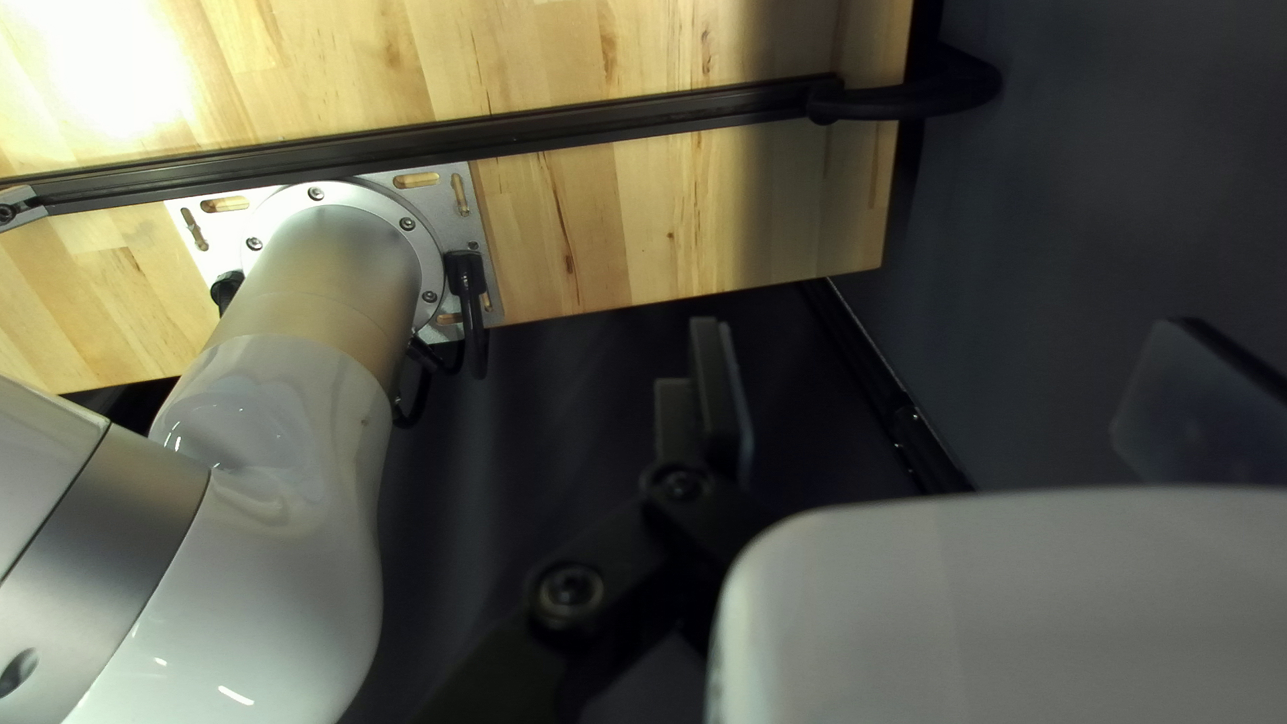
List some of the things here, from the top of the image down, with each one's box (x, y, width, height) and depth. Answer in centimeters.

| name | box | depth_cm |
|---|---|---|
| black metal rail | [0, 74, 841, 141] | 43.2 |
| black metal rail | [797, 278, 178, 217] | 62.0 |

